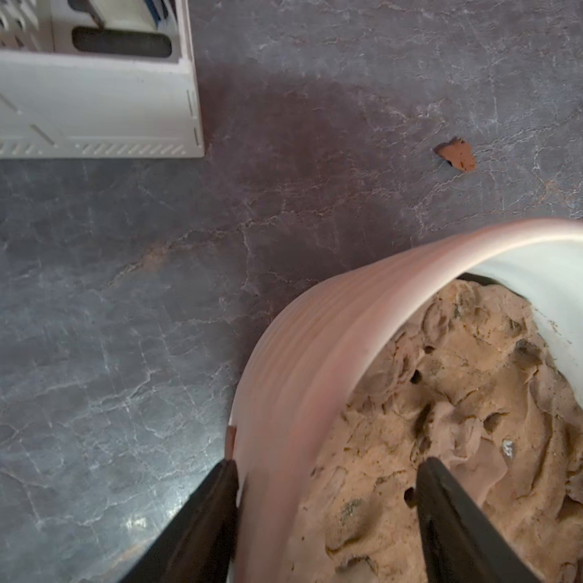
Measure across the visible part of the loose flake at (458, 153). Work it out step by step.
True size ≈ 3.7 cm
Opposite edges: (444, 142), (476, 166)
Size in the image = √((476 − 444)² + (166 − 142)²) = 40 px
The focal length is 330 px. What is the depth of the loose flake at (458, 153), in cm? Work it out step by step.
Distance from the camera = focal length × true size / size in the image = 330 × 3.7 / 40 = 30.5 cm
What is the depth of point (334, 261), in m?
0.26
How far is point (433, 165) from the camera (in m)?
0.29
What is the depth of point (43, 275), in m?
0.20
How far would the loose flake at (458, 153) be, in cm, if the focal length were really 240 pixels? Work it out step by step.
Distance from the camera = focal length × true size / size in the image = 240 × 3.7 / 40 = 22.2 cm
